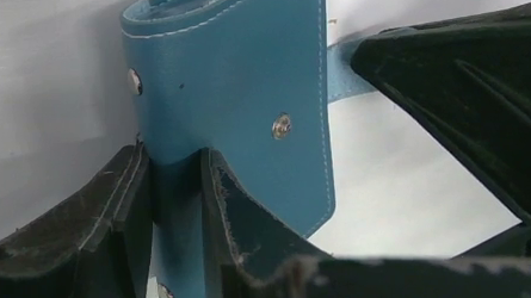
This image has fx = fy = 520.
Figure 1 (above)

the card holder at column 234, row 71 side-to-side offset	16 mm right.
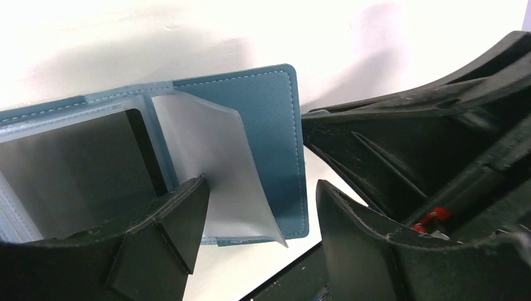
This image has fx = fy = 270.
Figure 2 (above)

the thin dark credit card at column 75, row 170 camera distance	125 mm.
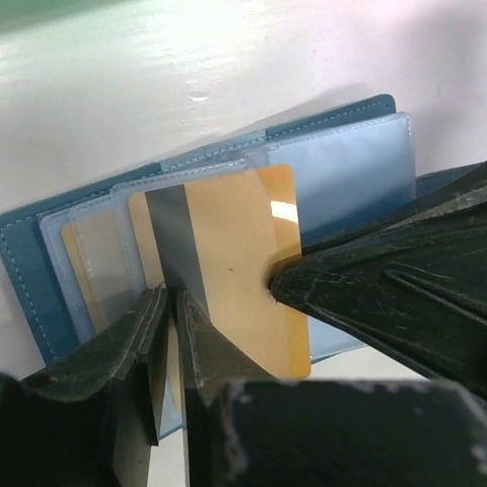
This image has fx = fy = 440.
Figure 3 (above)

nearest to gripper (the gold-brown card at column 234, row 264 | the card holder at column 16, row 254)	The gold-brown card.
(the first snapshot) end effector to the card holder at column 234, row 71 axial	13 mm.
